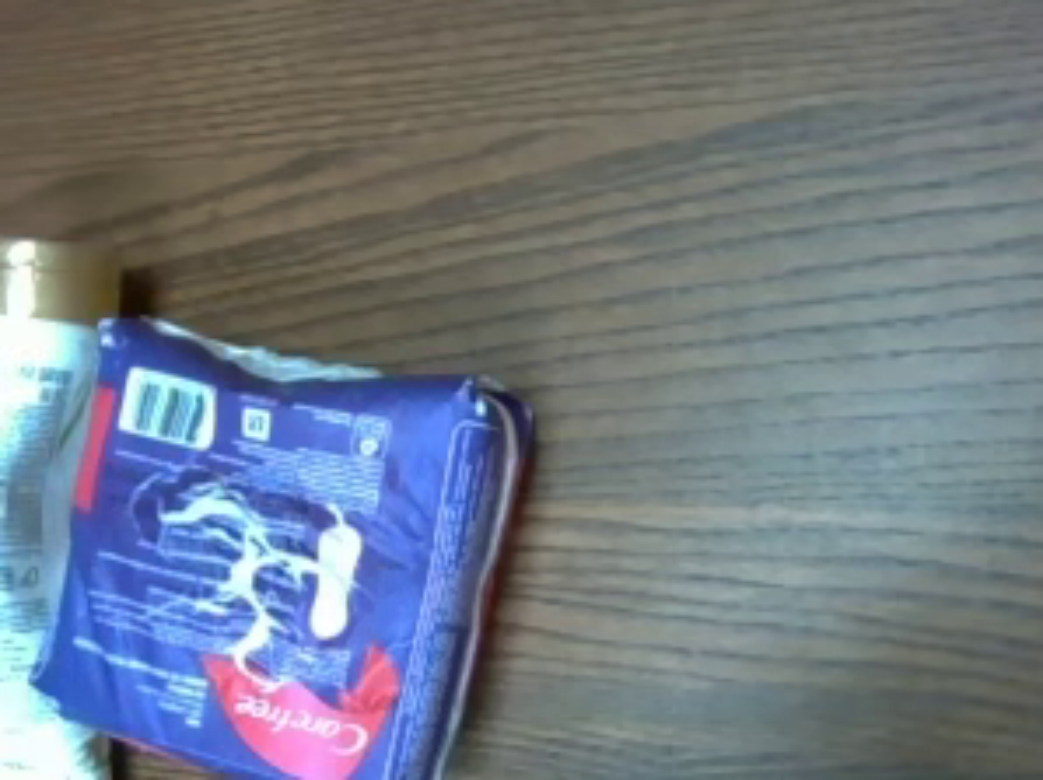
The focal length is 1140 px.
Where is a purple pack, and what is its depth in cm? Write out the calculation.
Pixel: (299, 487)
Edge pixels: (70, 524), (486, 607)
Span in the image = sqrt((486 - 70)**2 + (607 - 524)**2) = 424 px
True span ~ 12.8 cm
Distance from the camera = focal length * true span / span in the image = 1140 * 12.8 / 424 = 34.4 cm
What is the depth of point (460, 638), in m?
0.33
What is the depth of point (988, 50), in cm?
32.6
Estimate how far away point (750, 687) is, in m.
0.34
